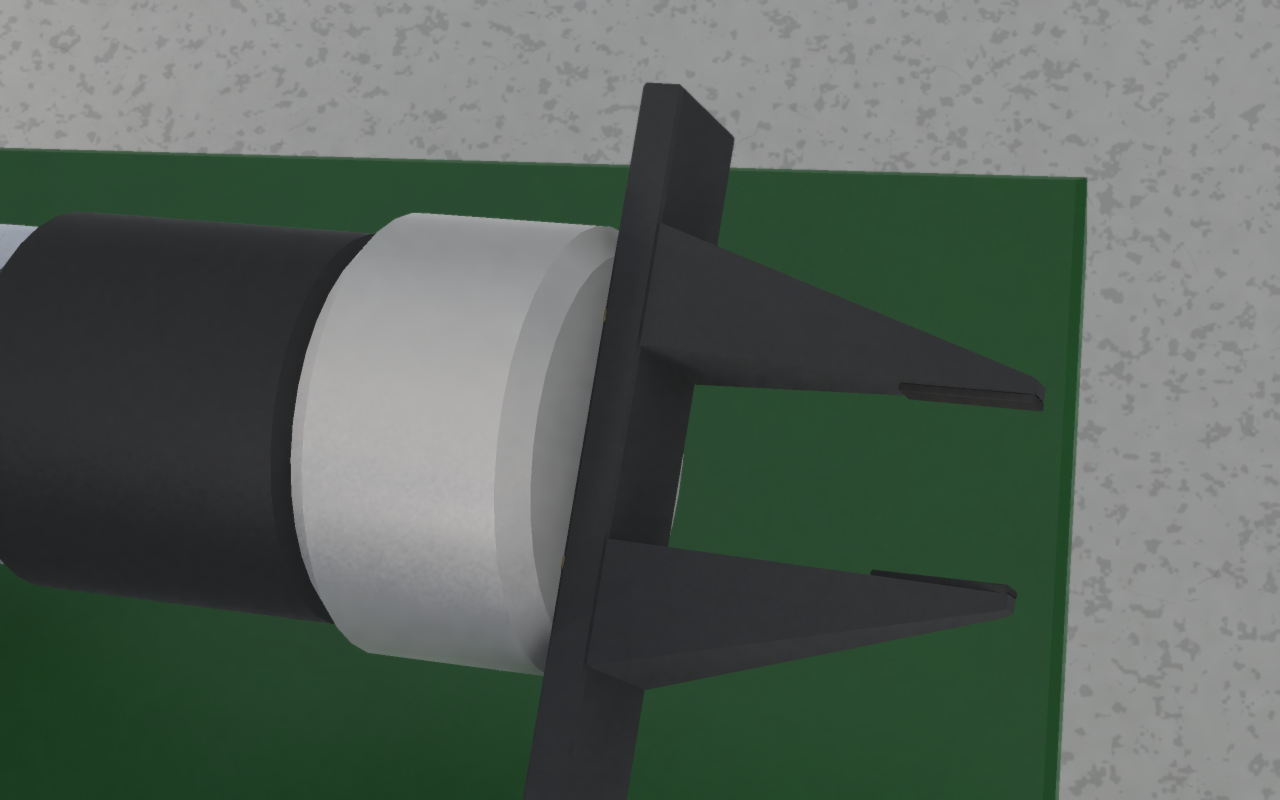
From where the picture was taken, the spot at pixel (1109,690) is about 5 feet away.
From where the picture was taken, the spot at pixel (1265,616) is about 5 feet away.
From where the picture was taken, the spot at pixel (1122,387) is about 5 feet away.
From where the picture was taken, the spot at pixel (898,164) is about 5 feet away.
